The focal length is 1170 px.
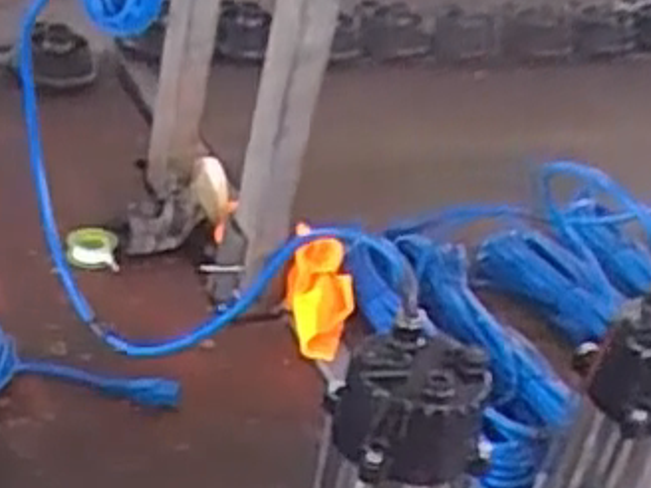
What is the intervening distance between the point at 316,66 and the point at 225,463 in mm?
364

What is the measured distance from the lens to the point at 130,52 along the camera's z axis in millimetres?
1521

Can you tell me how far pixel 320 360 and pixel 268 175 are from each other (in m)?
0.189

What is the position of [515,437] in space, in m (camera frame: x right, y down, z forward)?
(0.154, 0.158, 0.972)

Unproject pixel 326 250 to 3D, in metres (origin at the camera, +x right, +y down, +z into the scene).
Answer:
(0.000, 0.007, 1.144)

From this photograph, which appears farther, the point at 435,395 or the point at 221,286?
the point at 221,286

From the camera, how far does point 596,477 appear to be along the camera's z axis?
850 mm

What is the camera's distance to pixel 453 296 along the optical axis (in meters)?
1.134

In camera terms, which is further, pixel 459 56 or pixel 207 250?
pixel 459 56

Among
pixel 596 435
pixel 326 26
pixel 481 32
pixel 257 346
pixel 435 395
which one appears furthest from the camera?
pixel 481 32

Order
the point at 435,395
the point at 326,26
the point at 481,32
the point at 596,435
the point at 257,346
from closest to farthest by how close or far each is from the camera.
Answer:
the point at 435,395 < the point at 596,435 < the point at 326,26 < the point at 257,346 < the point at 481,32

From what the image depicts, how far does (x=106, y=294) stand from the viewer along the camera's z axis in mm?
1199

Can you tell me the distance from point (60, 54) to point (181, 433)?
0.675 m

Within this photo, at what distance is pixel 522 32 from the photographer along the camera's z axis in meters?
1.808

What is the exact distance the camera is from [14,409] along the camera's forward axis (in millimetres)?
995

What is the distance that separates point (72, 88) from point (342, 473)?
103.0cm

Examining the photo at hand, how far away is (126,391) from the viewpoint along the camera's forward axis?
1.033 metres

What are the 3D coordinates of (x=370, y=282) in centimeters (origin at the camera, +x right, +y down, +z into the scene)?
(4.3, 3.8, 115.2)

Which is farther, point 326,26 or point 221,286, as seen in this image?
point 221,286

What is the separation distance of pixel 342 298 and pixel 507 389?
191 mm

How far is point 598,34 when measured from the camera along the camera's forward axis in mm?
1889

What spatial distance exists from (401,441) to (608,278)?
1.914ft

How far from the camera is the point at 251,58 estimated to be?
5.563ft
